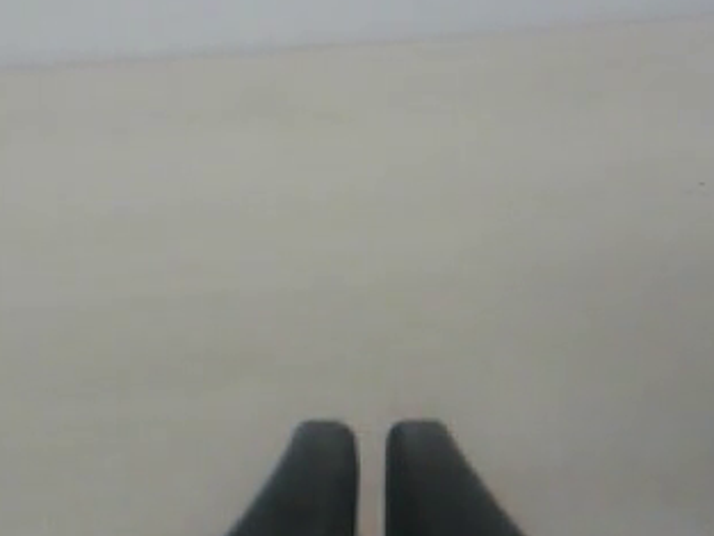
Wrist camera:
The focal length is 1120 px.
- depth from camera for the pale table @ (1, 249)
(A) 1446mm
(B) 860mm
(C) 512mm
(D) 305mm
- C
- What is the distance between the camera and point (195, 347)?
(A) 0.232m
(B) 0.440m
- B
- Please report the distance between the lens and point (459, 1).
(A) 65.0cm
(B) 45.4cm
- A
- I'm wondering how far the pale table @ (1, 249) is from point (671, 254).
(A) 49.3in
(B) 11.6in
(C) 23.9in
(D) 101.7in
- B
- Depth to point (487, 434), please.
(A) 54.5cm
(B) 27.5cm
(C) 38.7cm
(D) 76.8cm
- C
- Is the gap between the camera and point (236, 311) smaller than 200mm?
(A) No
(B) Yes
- A
